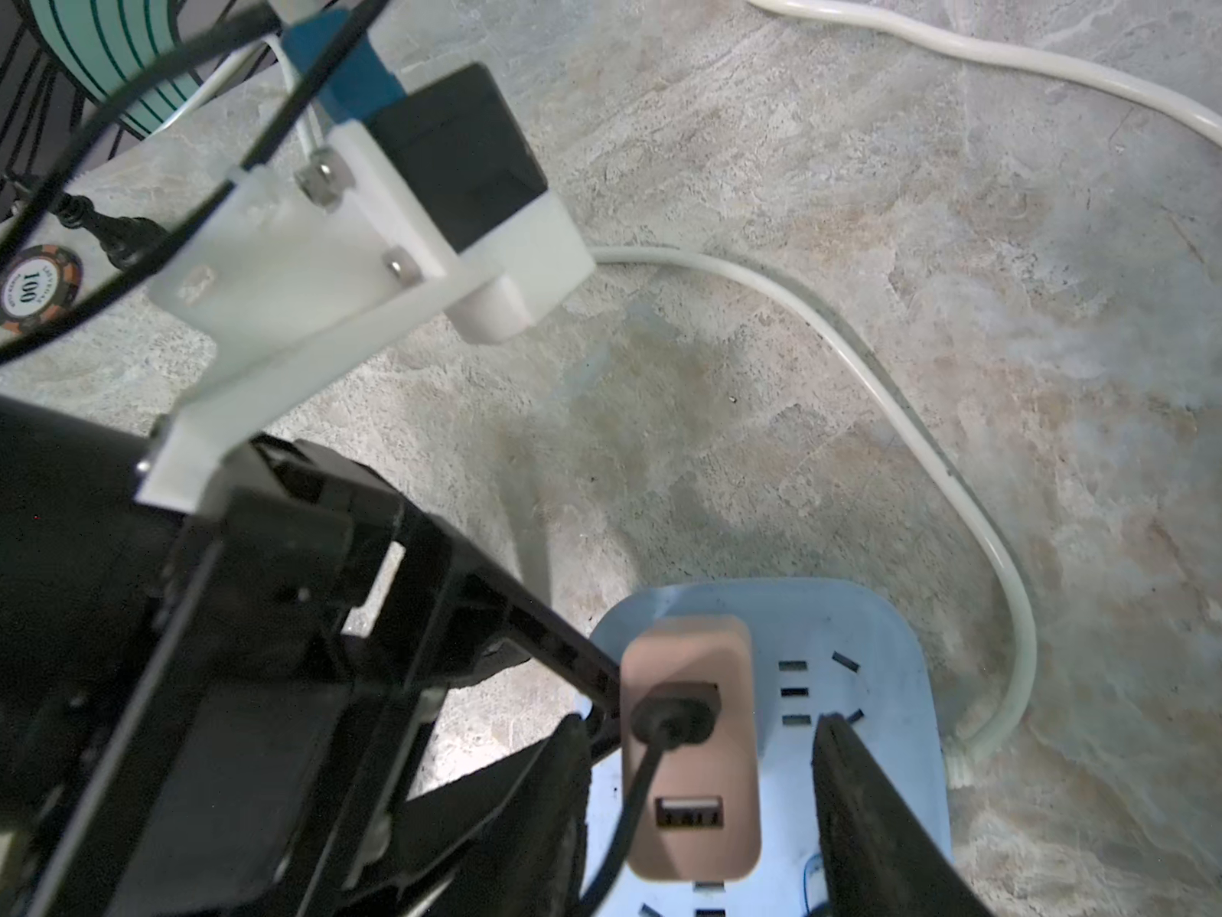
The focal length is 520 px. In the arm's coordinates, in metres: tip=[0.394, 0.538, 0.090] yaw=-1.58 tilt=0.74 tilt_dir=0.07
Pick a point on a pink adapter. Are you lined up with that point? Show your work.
Pink adapter: pixel (690, 753)
Where the gripper would land if lowered straight down: (692, 746)
Offset right in the picture ~ -0.001 m
Offset up in the picture ~ -0.001 m
Picture right, in the arm's axes = (cos(yaw), sin(yaw)) = (cos(-1.58), sin(-1.58)) = (-0.009, -1.000)
Picture up, in the arm's axes = (-sin(yaw), cos(yaw)) = (1.000, -0.009)
Move = offset right * picture right + offset up * picture up = -0.001 * (-0.009, -1.000) + (-0.001) * (1.000, -0.009) = (-0.001, 0.001) m
Goal = tip + move = (0.394, 0.538) + (-0.001, 0.001) = (0.393, 0.539) m
Length of the move = sqrt((-0.001)**2 + 0.001**2) = 0.001 m
Lined up (within 0.02 m)? 0.001 < 0.02, so yes
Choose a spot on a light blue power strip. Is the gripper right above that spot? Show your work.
Light blue power strip: pixel (880, 635)
Where the gripper would land if lowered straight down: (692, 746)
Offset right in the picture ~ 0.047 m
Offset up in the picture ~ 0.016 m
Picture right, in the arm's axes = (cos(yaw), sin(yaw)) = (cos(-1.58), sin(-1.58)) = (-0.009, -1.000)
Picture up, in the arm's axes = (-sin(yaw), cos(yaw)) = (1.000, -0.009)
Move = offset right * picture right + offset up * picture up = 0.047 * (-0.009, -1.000) + 0.016 * (1.000, -0.009) = (0.016, -0.047) m
Goal = tip + move = (0.394, 0.538) + (0.016, -0.047) = (0.410, 0.491) m
Length of the move = sqrt(0.016**2 + (-0.047)**2) = 0.050 m
Lined up (within 0.02 m)? 0.050 >= 0.02, so no
